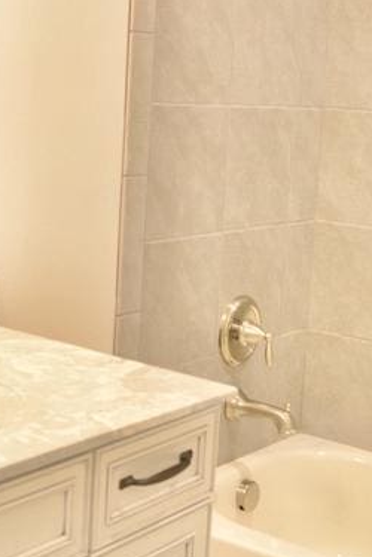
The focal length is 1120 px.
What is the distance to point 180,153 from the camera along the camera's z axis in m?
2.44

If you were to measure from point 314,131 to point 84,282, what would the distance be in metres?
0.93

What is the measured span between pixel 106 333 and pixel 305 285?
0.87m

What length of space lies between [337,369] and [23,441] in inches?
65.6

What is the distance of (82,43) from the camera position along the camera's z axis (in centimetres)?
220

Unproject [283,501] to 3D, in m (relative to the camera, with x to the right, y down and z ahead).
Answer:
(0.25, 0.56, 2.87)

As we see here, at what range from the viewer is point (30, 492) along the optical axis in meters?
1.45

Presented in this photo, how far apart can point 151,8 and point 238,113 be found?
1.42 ft

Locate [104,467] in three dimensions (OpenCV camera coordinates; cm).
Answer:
(-11, 26, 157)

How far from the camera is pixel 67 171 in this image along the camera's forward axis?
225 centimetres

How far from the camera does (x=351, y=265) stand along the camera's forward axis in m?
2.95

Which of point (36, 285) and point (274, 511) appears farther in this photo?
point (274, 511)

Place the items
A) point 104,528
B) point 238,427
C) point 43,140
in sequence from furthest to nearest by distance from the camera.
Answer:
1. point 238,427
2. point 43,140
3. point 104,528

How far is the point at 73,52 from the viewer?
7.22ft

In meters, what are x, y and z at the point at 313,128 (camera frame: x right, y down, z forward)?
(0.33, -0.39, 2.91)

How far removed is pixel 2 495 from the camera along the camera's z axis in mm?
1405

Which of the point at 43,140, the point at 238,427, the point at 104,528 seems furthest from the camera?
the point at 238,427

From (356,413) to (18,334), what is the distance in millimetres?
1205

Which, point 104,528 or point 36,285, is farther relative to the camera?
point 36,285

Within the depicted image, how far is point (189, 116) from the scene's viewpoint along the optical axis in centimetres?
244

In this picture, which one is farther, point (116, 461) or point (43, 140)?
point (43, 140)

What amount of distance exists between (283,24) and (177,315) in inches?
30.3

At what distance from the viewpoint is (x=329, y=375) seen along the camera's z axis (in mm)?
3022
